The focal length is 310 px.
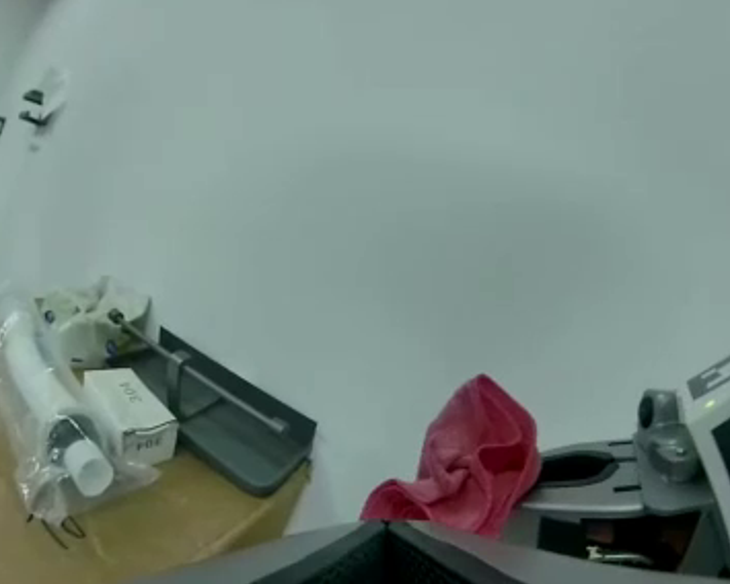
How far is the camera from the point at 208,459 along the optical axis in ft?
0.879

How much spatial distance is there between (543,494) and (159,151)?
66.0cm

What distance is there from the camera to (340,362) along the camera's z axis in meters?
0.333

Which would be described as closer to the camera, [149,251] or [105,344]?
[105,344]

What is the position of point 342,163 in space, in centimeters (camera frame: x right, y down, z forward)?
(-2.6, -14.9, 36.1)

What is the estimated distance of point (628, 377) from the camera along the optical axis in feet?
0.783

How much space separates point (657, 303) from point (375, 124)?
1.162 ft

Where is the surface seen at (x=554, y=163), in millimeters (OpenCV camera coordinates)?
(188, -140, 288)

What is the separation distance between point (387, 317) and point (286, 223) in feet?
0.551

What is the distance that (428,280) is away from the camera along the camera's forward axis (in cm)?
31.4

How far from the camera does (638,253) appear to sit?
0.252 meters

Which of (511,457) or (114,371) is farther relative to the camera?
(114,371)

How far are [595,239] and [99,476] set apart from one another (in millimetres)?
479

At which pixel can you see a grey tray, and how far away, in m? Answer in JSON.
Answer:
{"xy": [216, 412], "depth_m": 0.344}

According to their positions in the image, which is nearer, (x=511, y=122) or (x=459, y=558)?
(x=459, y=558)

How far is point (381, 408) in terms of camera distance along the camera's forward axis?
31.3cm

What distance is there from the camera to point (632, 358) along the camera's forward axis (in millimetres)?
240

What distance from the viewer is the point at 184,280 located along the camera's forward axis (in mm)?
422
